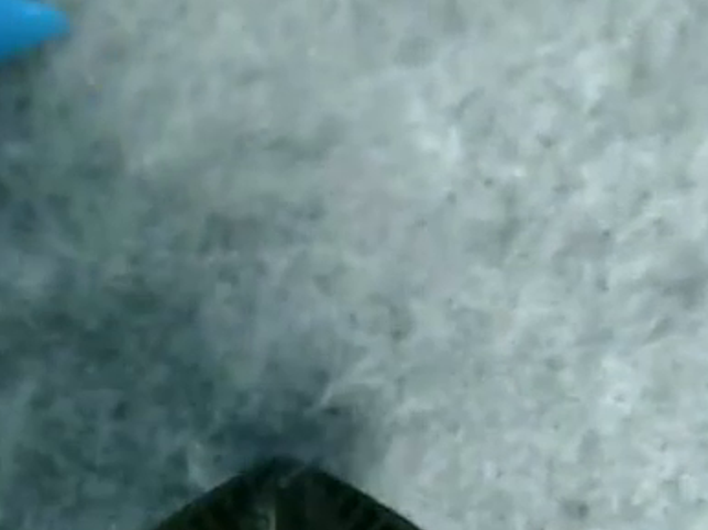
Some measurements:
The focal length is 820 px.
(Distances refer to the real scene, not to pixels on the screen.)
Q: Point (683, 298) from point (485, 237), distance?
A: 2.9 cm
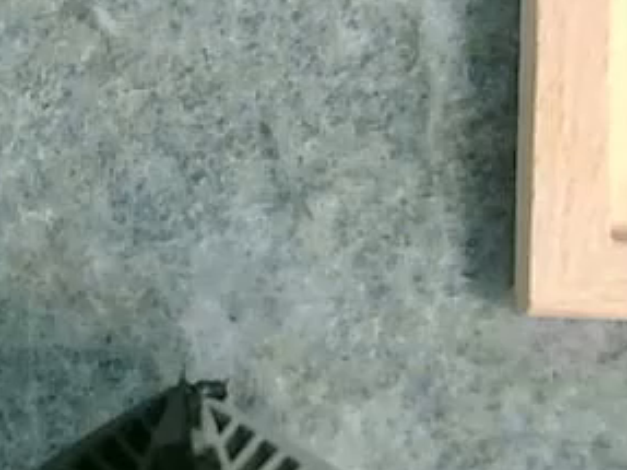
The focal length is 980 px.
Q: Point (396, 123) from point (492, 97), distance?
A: 1.4 cm
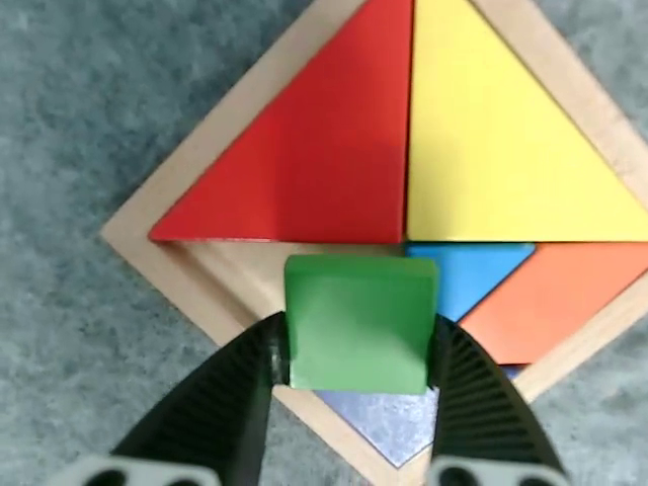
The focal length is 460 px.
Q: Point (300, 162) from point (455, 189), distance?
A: 4.1 cm
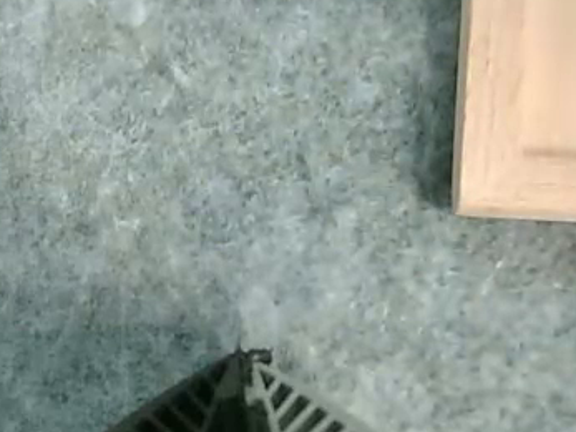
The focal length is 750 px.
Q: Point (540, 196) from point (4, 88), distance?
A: 10.1 cm
